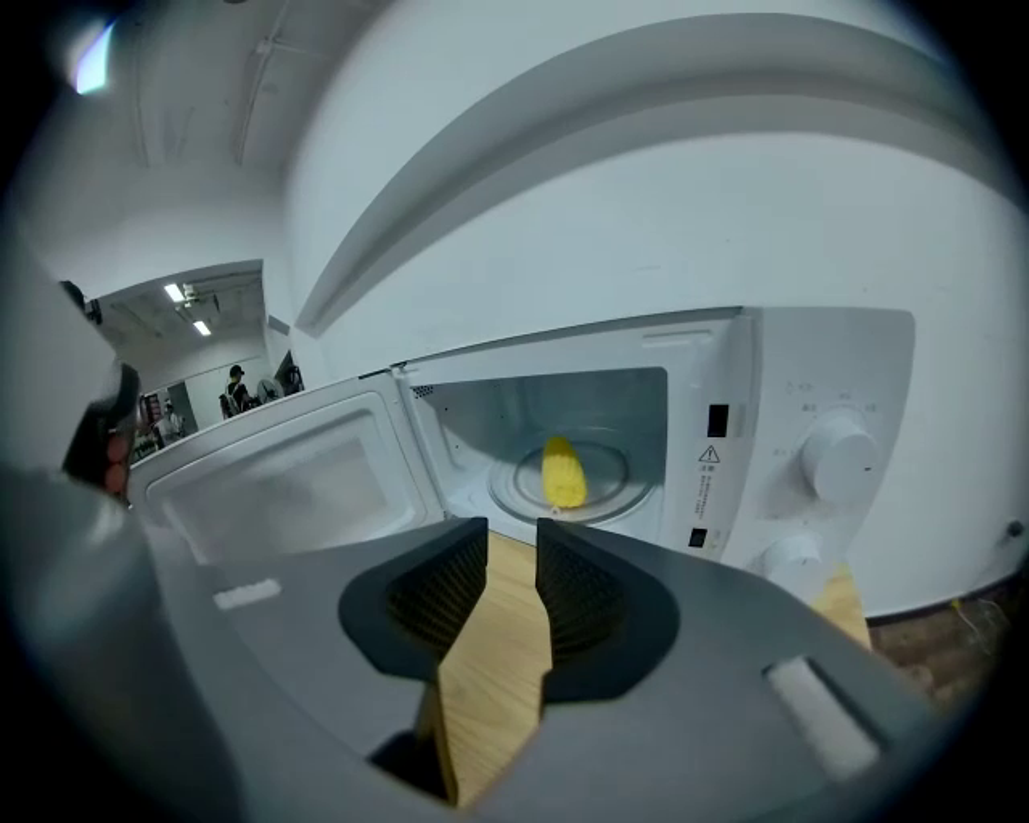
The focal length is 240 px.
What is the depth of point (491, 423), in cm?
46.5
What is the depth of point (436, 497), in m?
0.336
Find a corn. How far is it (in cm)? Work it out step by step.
Pixel: (561, 474)
Opposite edges: (542, 475), (582, 470)
Size in pixels = √((582 - 542)² + (475 - 470)²) = 40 px
Real size ≈ 4.8 cm
Depth = focal length · real size / size in pixels = 240 · 4.8 / 40 = 28.8 cm
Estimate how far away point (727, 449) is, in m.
0.128
